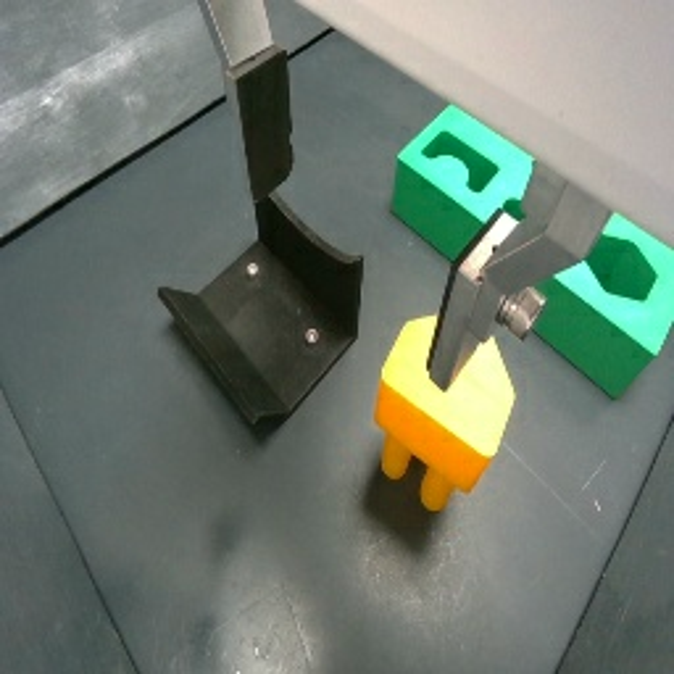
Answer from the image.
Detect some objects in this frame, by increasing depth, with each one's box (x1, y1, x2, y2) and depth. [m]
green plastic block: [534, 216, 674, 398], 0.293 m
green plastic block: [392, 105, 532, 261], 0.357 m

